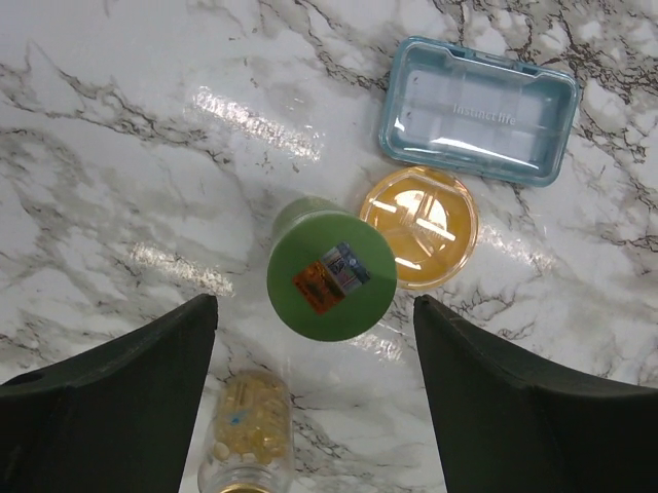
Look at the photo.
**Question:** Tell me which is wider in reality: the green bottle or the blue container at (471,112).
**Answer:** the blue container

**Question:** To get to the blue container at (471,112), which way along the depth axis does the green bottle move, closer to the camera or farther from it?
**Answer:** farther

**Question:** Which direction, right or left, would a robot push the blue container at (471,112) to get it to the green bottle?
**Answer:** left

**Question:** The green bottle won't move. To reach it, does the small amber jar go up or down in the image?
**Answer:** up

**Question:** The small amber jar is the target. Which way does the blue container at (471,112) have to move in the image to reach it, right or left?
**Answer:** left

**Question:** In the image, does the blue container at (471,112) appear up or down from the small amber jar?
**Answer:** up

